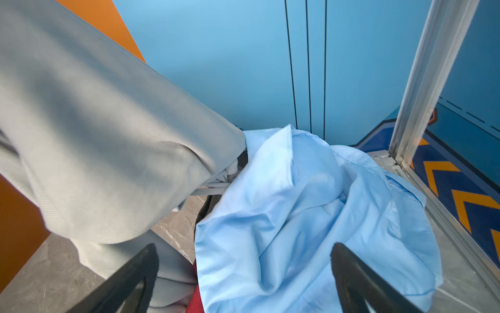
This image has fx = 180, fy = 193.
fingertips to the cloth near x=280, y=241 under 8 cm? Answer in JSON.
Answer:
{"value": false}
